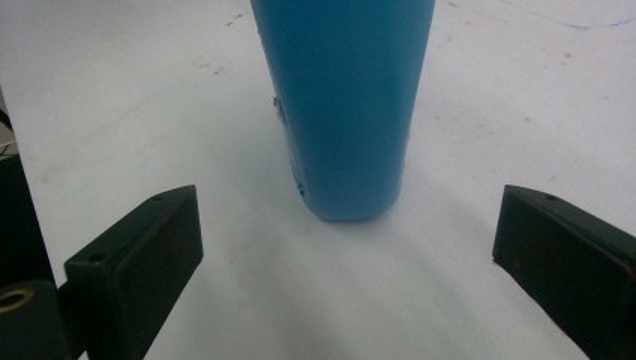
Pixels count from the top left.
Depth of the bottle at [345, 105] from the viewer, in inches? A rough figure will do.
Around 4 inches.
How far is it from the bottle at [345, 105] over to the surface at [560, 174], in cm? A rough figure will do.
That's roughly 13 centimetres.
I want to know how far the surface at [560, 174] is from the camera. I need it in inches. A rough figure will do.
It's 7 inches away.
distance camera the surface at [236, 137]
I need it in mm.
219 millimetres from the camera.
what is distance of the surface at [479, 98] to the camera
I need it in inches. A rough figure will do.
It's 8 inches away.
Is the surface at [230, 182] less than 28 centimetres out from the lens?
yes
